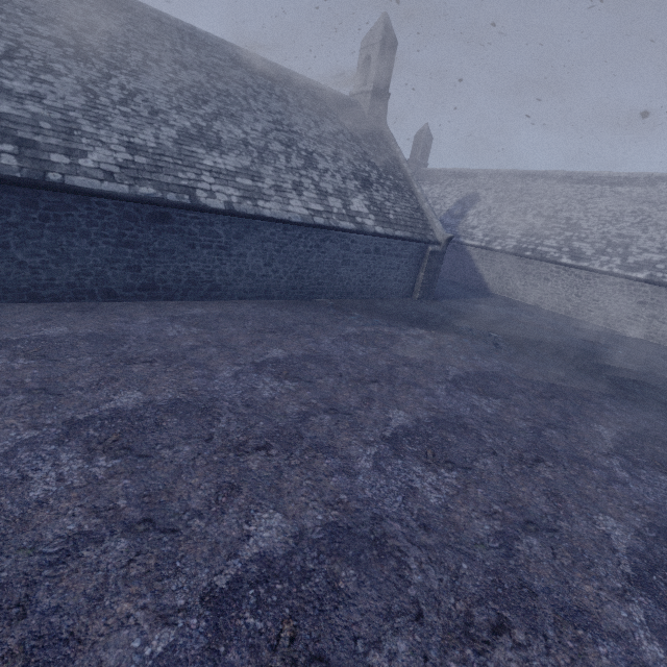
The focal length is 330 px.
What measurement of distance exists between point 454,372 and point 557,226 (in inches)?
748

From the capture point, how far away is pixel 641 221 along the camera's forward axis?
1939 cm

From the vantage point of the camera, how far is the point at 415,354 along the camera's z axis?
31.2 feet

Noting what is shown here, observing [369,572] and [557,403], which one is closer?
[369,572]

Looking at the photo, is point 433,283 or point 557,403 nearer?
point 557,403

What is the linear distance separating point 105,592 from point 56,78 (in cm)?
1198

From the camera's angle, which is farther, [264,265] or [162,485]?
[264,265]

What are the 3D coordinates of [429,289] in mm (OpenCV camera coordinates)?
(4891, -2247, 16922)

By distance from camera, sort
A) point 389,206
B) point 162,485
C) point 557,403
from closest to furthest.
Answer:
point 162,485, point 557,403, point 389,206

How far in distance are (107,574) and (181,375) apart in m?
3.71

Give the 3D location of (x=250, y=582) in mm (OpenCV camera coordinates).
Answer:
(-788, 2364, 3172)

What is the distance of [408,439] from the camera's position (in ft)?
18.7

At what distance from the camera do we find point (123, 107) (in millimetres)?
9523

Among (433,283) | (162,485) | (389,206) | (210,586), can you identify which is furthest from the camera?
(433,283)

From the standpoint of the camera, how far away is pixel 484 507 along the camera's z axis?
4.57 m

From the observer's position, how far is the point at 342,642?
112 inches

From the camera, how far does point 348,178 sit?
562 inches

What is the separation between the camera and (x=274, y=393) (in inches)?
249

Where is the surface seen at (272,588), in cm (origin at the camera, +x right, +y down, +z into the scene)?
(-58, 241, 315)

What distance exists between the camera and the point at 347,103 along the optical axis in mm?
17250

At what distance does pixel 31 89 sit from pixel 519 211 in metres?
26.5

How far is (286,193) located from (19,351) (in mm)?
8708

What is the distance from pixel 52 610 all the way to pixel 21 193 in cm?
859
